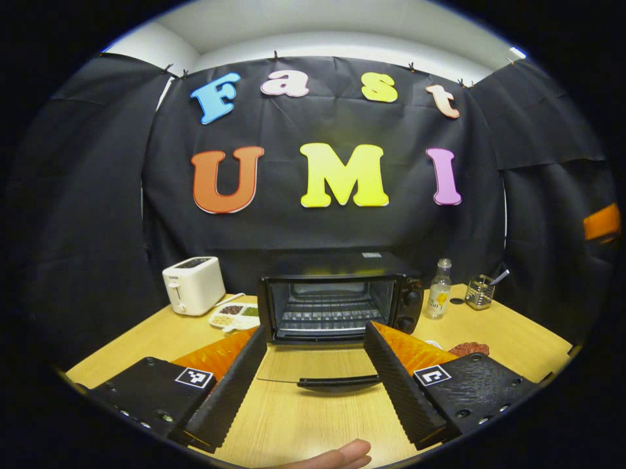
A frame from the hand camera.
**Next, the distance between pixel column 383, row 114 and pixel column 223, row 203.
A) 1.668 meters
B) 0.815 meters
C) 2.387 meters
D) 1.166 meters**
B

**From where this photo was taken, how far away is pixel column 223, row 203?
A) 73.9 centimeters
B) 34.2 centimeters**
A

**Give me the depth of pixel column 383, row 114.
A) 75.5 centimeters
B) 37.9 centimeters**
A

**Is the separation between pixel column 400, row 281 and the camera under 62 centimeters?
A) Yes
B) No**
A

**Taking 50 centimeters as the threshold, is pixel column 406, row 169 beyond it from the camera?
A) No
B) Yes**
B

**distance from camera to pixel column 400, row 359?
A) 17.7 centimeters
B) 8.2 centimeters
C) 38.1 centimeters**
B

